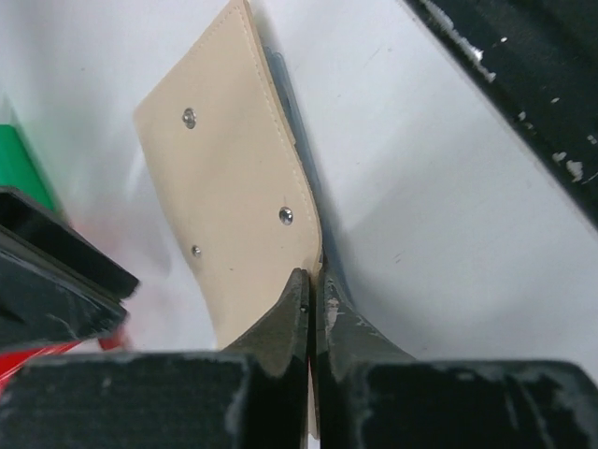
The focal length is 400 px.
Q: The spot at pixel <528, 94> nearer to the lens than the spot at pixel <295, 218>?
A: Yep.
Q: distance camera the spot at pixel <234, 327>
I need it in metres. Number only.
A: 0.205
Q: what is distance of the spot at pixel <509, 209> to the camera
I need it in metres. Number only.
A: 0.110
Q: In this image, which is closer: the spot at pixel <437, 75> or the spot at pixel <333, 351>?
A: spot at pixel <333, 351>
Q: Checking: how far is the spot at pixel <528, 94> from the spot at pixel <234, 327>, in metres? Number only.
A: 0.164
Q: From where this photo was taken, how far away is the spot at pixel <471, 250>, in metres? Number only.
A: 0.120
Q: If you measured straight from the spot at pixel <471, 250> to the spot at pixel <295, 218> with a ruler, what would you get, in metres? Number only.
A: 0.066
